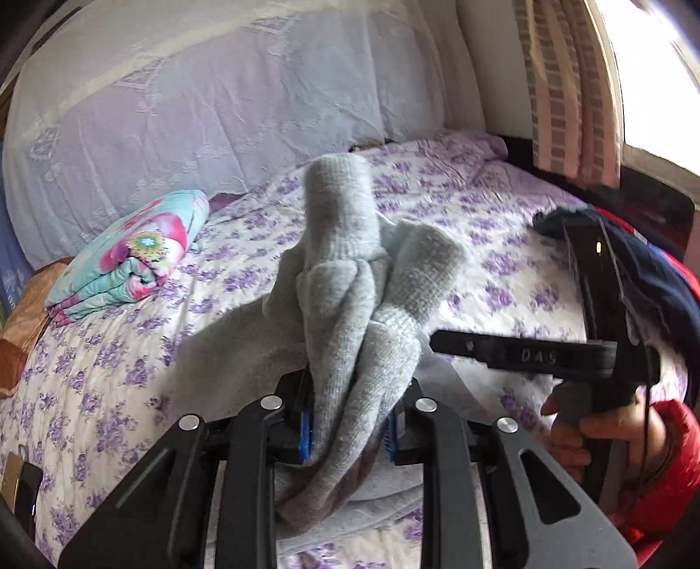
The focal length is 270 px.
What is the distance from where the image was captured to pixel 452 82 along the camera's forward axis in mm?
707

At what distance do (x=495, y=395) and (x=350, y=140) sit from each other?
765 mm

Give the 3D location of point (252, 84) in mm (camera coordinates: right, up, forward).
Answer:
(-283, 597, 592)

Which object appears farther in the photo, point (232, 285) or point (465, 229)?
point (465, 229)

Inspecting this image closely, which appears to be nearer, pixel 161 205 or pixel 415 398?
pixel 415 398

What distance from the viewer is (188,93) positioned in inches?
21.28

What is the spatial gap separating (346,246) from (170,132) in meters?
0.85

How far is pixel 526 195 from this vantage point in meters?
0.60

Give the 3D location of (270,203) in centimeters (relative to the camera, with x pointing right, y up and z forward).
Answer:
(-21.1, 22.7, 69.0)

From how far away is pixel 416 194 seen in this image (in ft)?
2.15

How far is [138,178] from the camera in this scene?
611 millimetres

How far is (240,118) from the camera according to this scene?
2.104 ft

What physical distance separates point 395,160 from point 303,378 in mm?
770

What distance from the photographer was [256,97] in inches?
24.27

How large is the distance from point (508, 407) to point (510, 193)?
0.65 m

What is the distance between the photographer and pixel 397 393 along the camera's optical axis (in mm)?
83
